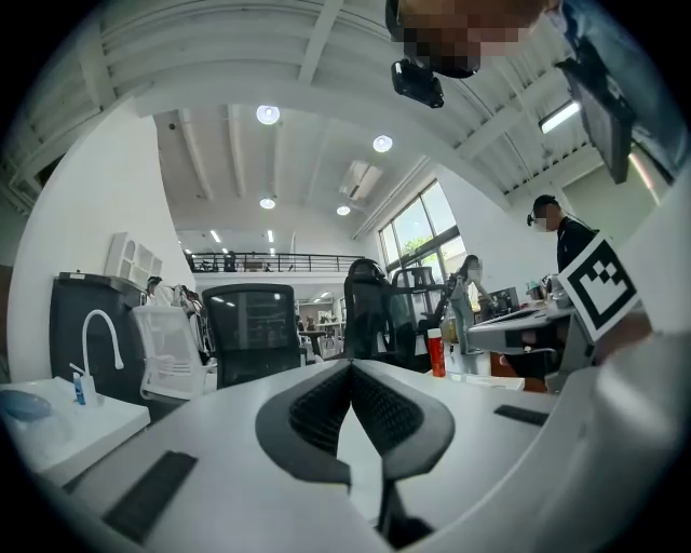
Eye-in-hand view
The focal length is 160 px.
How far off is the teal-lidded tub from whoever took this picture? I can't see the teal-lidded tub here.
Which one is more in the foreground, the spot at 495,267 or the spot at 455,226? The spot at 495,267 is closer.
What's the camera's distance to the spot at 393,350? Close to 118 cm.
Point to an orange-red bottle. 435,351
